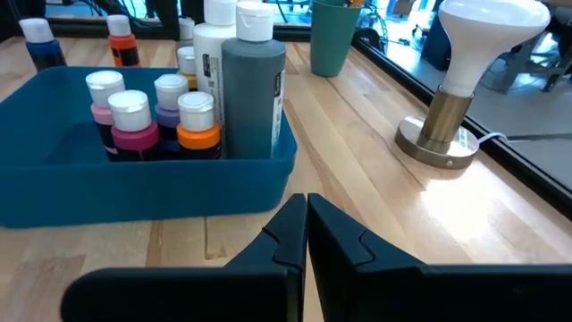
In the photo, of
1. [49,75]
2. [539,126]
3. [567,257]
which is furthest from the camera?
[539,126]

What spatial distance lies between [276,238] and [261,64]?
161mm

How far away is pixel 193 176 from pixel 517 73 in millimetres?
3912

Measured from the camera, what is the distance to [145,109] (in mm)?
216

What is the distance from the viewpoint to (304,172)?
0.321 metres

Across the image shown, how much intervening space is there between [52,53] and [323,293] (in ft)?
1.451

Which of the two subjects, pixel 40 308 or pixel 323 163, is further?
pixel 323 163

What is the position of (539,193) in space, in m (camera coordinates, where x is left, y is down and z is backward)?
(-0.287, 0.038, -0.323)

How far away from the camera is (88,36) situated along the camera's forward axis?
0.621 m

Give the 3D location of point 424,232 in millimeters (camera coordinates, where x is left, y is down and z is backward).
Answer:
(-130, 66, -266)

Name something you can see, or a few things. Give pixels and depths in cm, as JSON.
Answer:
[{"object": "lamp", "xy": [465, 76], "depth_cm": 31.0}, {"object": "grey bottle", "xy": [253, 94], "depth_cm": 21.9}, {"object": "tray", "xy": [134, 201], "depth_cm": 23.0}]

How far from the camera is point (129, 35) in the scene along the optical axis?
1.329 feet

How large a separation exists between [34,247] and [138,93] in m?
0.143

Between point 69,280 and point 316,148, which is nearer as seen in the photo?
point 69,280

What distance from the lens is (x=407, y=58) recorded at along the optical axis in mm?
3649

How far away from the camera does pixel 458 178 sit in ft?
1.097

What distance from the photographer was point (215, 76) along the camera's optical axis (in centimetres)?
25.0

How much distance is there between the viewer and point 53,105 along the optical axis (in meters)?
0.323
